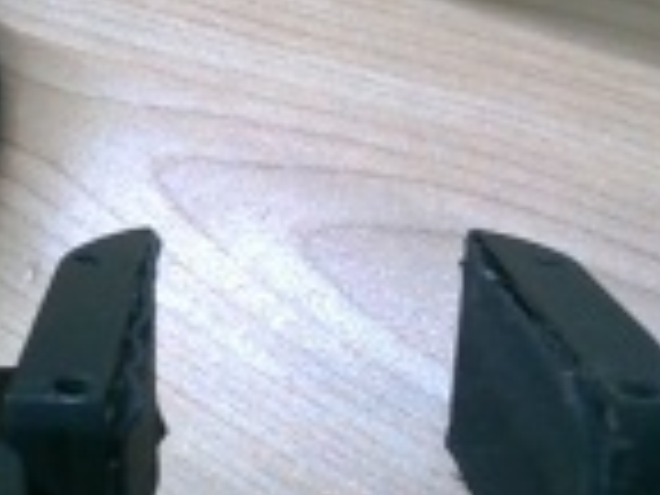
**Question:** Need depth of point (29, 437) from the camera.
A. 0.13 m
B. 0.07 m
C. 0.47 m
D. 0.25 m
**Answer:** B.

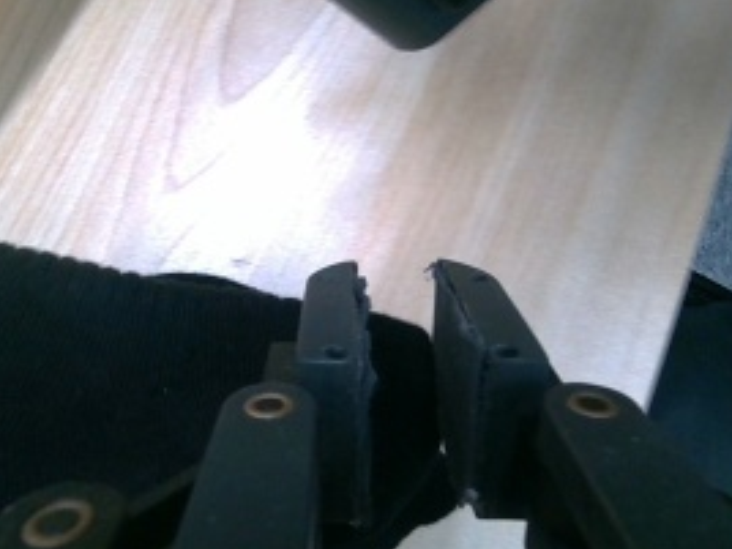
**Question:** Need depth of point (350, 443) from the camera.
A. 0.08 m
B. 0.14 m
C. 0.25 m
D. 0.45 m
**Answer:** A.

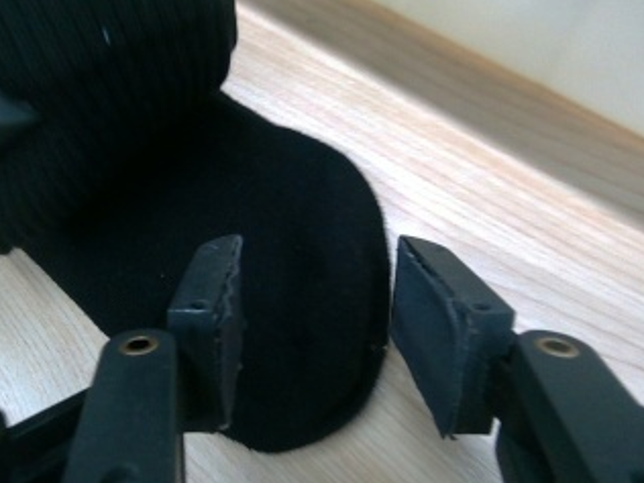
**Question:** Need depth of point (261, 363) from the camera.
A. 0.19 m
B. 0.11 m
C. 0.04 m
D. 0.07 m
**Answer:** B.

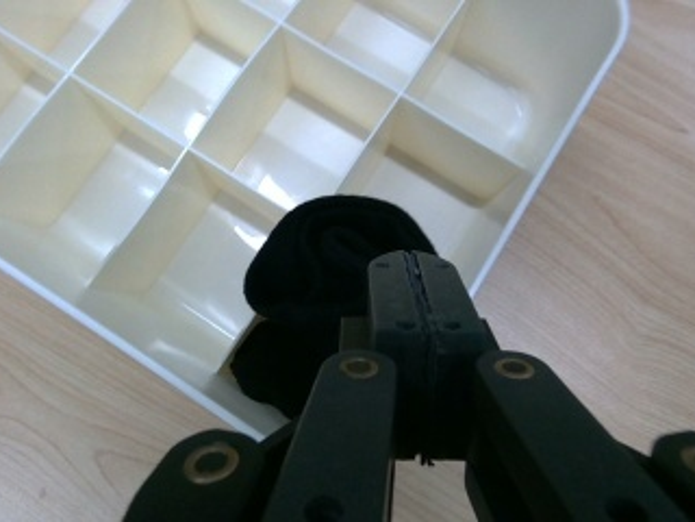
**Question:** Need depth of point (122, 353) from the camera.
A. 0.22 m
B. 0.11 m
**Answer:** A.

